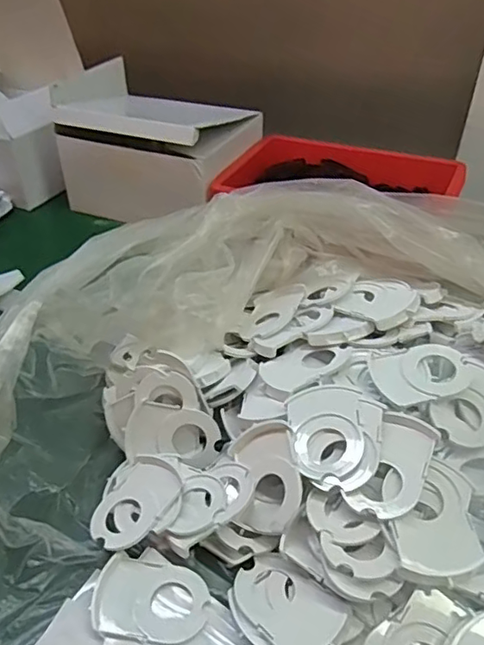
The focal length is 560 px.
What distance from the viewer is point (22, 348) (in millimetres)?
417

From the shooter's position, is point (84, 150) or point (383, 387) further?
point (84, 150)

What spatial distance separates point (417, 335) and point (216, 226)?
0.20m

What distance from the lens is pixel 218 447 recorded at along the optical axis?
1.556ft

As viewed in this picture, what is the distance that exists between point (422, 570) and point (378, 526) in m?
0.04

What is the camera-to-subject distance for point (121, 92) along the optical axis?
3.046ft

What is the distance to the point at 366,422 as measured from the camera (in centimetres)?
40.9

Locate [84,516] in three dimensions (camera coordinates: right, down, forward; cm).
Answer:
(-12.7, 15.8, 43.5)

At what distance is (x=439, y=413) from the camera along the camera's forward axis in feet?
1.45

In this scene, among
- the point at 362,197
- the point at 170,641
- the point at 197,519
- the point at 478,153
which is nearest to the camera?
the point at 170,641

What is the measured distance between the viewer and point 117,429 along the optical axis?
0.47 meters

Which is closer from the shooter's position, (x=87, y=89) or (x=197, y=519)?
(x=197, y=519)

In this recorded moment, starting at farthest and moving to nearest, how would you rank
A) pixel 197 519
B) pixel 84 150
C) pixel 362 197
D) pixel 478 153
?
pixel 478 153, pixel 84 150, pixel 362 197, pixel 197 519

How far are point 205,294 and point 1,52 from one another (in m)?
0.74

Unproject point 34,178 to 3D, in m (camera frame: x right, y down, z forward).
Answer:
(-0.321, -0.221, 0.863)

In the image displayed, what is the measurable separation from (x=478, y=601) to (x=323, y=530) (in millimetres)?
102

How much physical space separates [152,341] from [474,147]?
2.864 feet

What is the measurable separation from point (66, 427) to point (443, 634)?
336mm

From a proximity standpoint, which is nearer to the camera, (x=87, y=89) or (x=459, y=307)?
(x=459, y=307)

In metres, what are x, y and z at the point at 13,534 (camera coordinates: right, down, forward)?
(-0.166, 0.154, 0.385)

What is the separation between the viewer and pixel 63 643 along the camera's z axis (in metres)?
0.35

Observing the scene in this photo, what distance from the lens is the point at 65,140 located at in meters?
0.82

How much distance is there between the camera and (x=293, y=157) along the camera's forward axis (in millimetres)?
848
